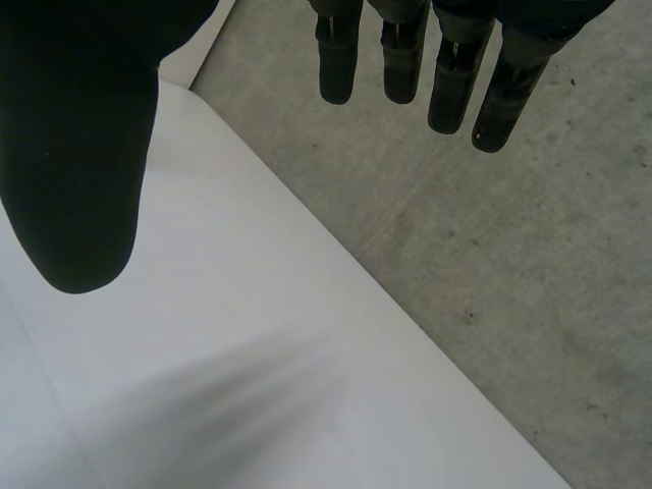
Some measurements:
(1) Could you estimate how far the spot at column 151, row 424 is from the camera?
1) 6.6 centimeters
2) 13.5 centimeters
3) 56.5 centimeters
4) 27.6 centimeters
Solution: 4) 27.6 centimeters
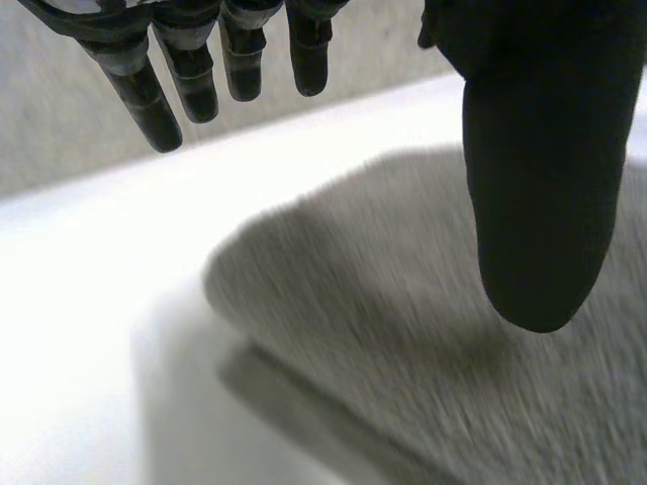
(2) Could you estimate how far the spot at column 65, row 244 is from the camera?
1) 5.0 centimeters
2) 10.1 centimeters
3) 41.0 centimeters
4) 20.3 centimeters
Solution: 3) 41.0 centimeters
